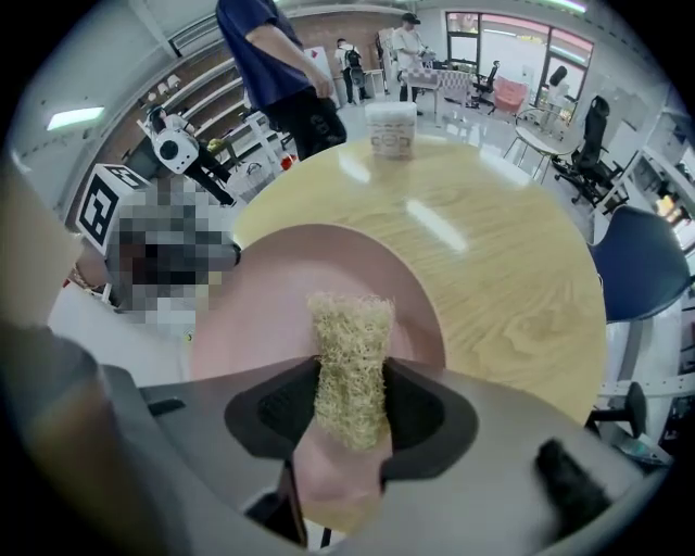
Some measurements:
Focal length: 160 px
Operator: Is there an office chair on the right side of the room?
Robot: Yes, there is
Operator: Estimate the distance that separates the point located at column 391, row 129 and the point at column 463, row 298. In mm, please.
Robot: 231 millimeters
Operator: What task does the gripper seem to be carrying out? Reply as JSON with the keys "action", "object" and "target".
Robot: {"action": "wiping", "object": "loofah-like sponge", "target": "pink plate"}
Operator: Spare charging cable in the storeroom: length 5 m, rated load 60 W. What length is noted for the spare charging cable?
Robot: 5 m
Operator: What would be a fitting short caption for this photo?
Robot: Gripper holding a loofah-like sponge
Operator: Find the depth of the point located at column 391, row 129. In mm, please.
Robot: 177 millimeters
